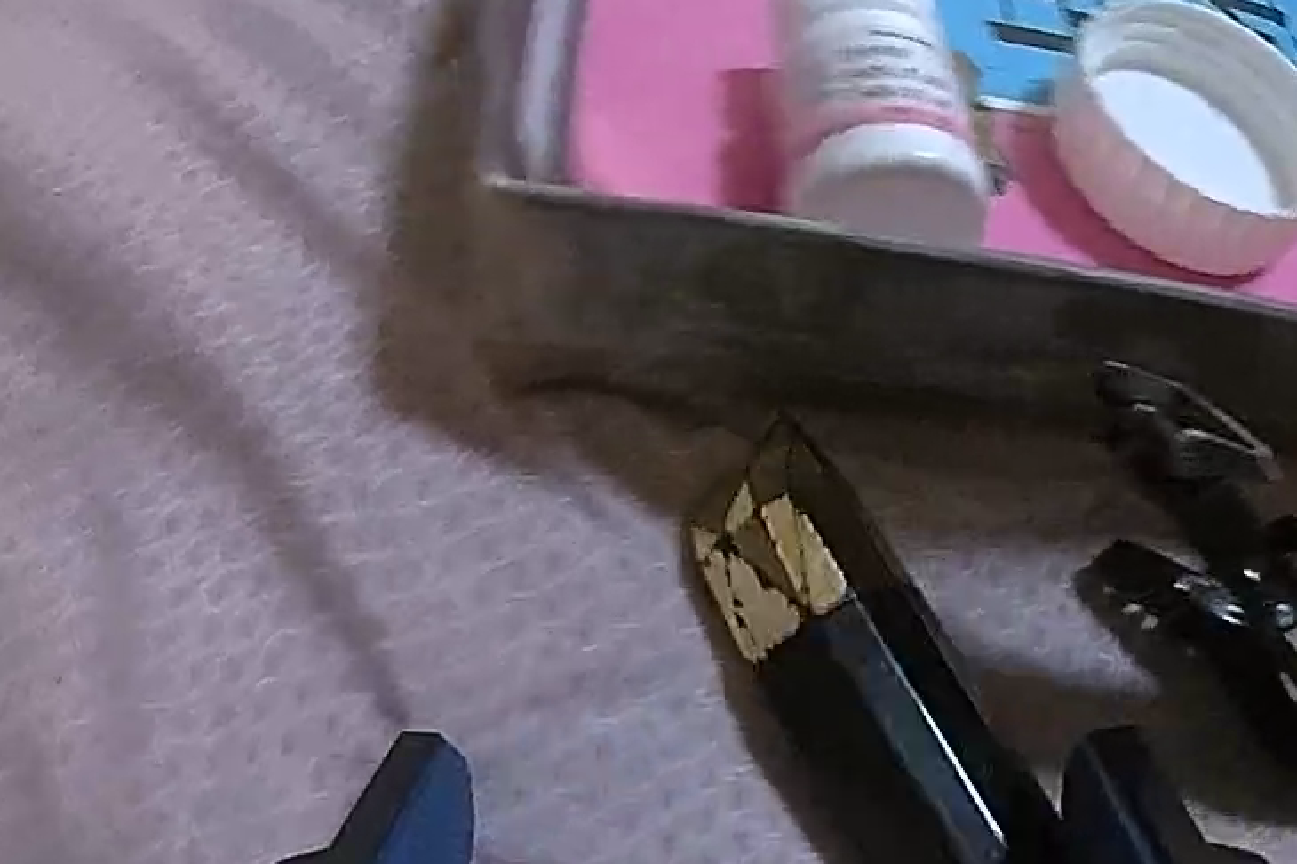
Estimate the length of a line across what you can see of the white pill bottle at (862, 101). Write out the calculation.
Real span ~ 2.5 cm
Opposite edges: (779, 109), (965, 93)
Apparent span = sqrt((965 - 779)**2 + (109 - 93)**2) = 187 px
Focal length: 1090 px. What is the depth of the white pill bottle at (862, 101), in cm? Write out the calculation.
Depth = focal length * real span / apparent span = 1090 * 2.5 / 187 = 14.6 cm
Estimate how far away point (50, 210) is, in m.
0.133
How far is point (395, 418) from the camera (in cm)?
13.4
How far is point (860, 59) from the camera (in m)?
0.137
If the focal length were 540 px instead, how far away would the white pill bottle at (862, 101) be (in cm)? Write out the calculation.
Depth = focal length * real span / apparent span = 540 * 2.5 / 187 = 7.2 cm
